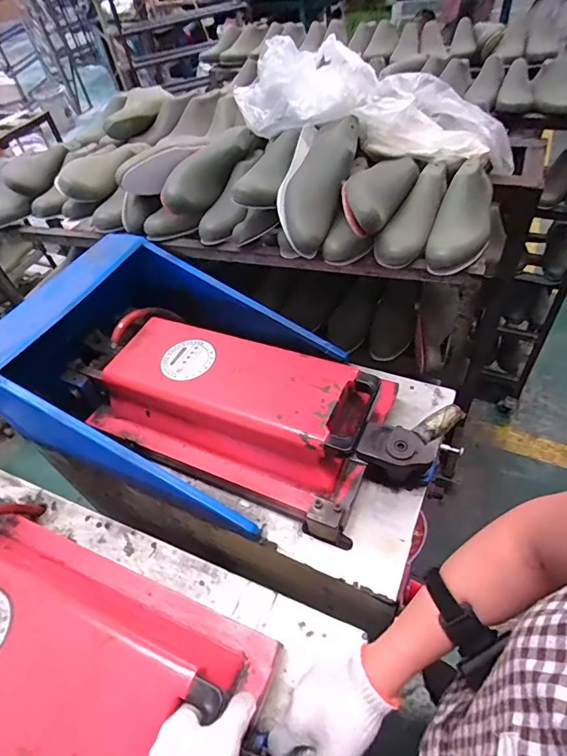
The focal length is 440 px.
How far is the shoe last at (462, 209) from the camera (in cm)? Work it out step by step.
Edge pixels: (481, 159), (439, 276)
Physical size ≈ 21.5 cm
Size in pixels = √((481 - 439)² + (276 - 159)²) = 124 px
Depth = focal length · physical size / size in pixels = 440 · 21.5 / 124 = 76.3 cm
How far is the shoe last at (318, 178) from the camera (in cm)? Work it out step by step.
Edge pixels: (351, 115), (296, 252)
Physical size ≈ 26.3 cm
Size in pixels = √((351 - 296)² + (252 - 115)²) = 148 px
Depth = focal length · physical size / size in pixels = 440 · 26.3 / 148 = 78.2 cm
